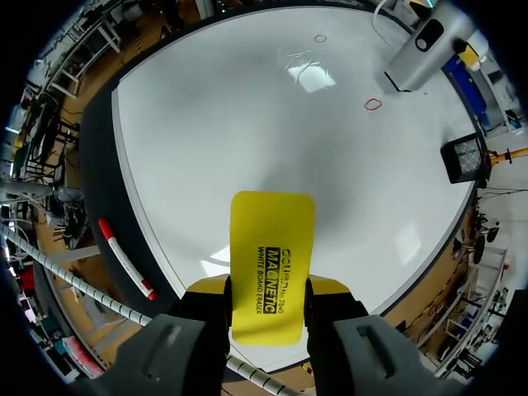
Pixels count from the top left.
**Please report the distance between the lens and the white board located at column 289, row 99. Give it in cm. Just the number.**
18.7

